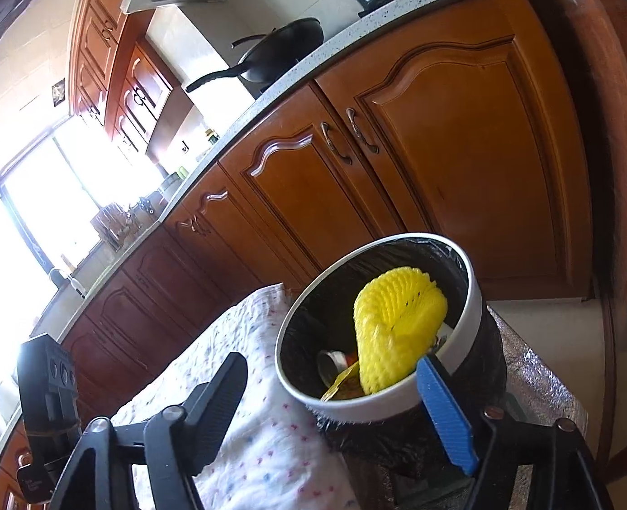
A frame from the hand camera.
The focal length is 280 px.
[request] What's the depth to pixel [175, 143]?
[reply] 174.2 centimetres.
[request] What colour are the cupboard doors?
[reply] The cupboard doors are reddish-brown.
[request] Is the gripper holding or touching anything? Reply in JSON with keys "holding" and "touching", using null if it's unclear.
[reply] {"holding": null, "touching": null}
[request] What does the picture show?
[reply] A tilted view of a kitchen with wooden cabinets, a pan on the counter, a patterned white cloth and a lined bin holding rubbish, with black gripper parts in the foreground.
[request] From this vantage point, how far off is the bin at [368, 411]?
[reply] 15.8 centimetres.
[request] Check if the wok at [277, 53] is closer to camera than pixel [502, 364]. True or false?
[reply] False.
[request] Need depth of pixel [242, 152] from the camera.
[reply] 72.9 centimetres.
